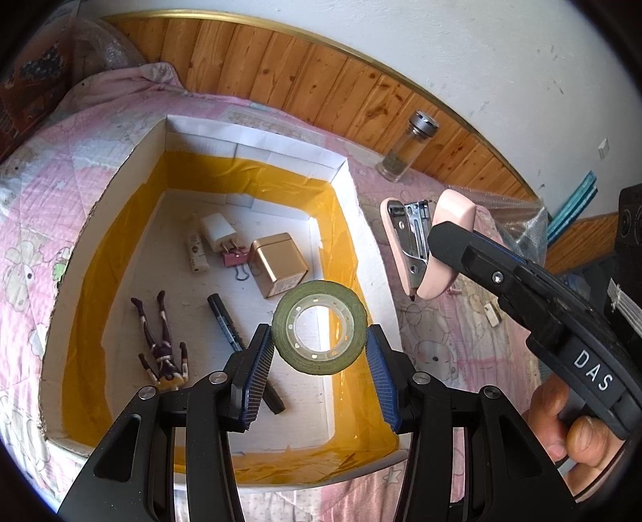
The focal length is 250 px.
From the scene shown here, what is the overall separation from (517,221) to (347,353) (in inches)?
43.29

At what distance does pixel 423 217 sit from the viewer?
0.408ft

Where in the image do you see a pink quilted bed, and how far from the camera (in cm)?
[441,353], 33.1 cm

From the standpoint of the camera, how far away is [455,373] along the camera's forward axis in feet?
1.049

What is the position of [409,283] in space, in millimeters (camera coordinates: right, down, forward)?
(51, 10, 130)

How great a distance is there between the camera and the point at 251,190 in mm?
301

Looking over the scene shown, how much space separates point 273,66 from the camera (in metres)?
0.432

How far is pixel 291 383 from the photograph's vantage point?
230mm

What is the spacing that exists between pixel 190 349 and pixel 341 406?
0.504ft

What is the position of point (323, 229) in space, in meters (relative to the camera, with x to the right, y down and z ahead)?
(0.007, -0.047, 0.314)

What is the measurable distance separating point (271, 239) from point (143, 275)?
15.0 cm

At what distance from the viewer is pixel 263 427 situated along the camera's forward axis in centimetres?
19.4

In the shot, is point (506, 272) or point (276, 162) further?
point (276, 162)

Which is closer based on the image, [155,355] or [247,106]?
[155,355]

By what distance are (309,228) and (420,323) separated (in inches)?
8.64

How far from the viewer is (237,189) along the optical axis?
29.7 centimetres

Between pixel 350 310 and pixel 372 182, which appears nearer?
pixel 350 310

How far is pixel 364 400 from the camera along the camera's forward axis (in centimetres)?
17.7
